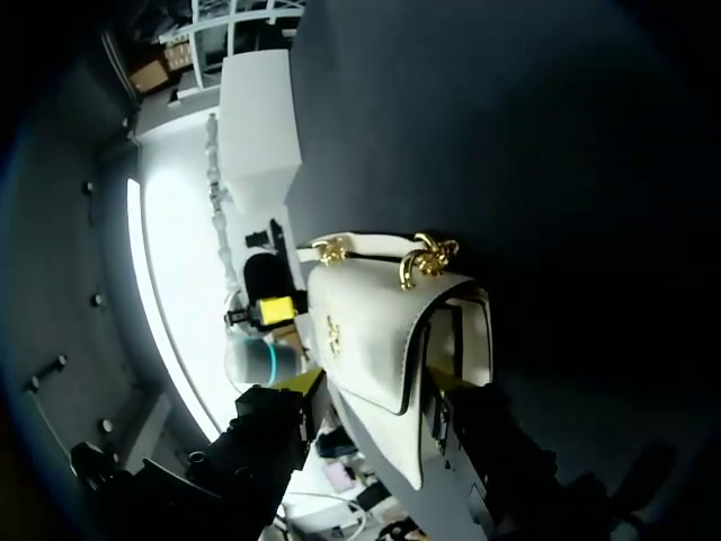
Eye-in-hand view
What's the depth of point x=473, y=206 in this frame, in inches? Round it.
4 in
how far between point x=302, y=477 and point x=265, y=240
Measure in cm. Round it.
368 cm
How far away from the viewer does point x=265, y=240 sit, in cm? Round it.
189 cm
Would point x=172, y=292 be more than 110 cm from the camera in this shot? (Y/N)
Y
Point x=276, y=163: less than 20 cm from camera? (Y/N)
N
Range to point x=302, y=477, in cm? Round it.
278 cm
